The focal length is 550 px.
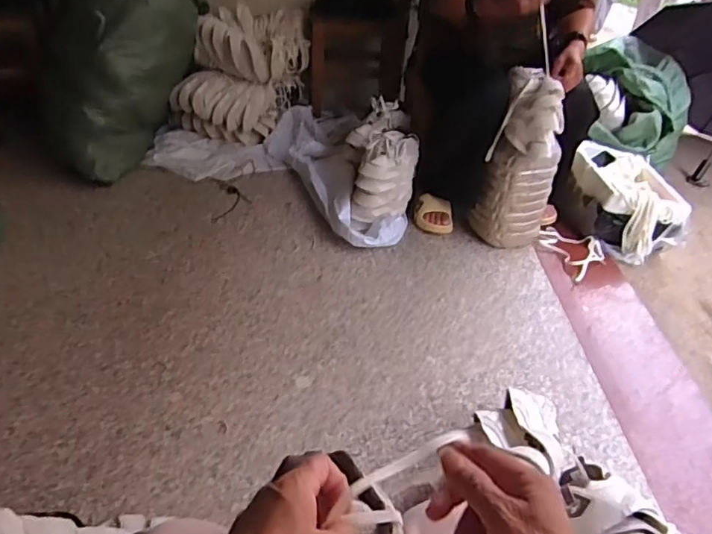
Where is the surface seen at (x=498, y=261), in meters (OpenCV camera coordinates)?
(0.380, -0.016, 1.484)

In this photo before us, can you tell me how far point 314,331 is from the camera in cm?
121.8

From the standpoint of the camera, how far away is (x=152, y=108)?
168.9 cm

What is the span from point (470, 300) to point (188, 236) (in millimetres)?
762

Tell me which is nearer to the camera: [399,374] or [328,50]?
[399,374]

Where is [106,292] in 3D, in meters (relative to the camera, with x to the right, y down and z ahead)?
(-0.572, 0.059, 1.248)

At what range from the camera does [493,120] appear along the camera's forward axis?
144.6cm

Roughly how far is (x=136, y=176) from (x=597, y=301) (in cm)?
136.9

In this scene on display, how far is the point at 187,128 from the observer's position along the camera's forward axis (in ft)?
5.995

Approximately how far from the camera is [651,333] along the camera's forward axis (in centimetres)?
132.2

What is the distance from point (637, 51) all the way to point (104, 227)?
79.12 inches

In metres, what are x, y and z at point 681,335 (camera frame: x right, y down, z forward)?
(0.798, 0.169, 1.377)

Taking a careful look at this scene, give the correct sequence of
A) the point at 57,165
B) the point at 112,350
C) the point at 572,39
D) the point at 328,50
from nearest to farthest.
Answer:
the point at 112,350 < the point at 572,39 < the point at 57,165 < the point at 328,50

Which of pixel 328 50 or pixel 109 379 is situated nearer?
pixel 109 379

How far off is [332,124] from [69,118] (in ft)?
2.801

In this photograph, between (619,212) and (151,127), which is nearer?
(619,212)

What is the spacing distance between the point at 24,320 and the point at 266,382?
0.534m

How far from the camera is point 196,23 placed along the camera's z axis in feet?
5.505

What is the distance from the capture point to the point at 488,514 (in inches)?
14.21

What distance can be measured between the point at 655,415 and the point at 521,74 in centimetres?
82.9

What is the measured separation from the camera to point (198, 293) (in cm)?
126.4

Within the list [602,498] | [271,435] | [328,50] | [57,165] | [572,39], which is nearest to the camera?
[602,498]

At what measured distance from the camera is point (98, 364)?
1.087m
